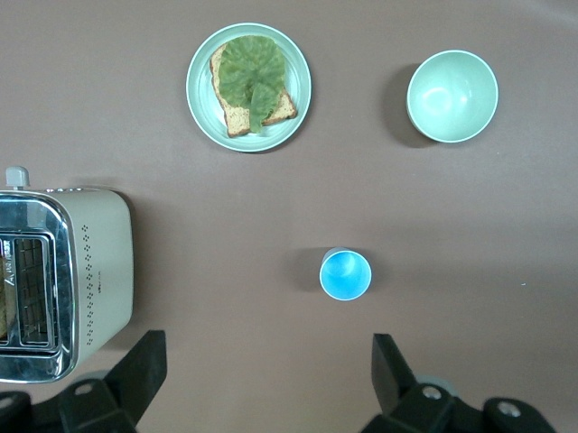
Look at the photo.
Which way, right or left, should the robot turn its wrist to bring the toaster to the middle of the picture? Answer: left
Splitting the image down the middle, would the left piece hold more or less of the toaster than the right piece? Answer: more
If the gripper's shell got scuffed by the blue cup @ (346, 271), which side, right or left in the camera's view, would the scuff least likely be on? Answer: left
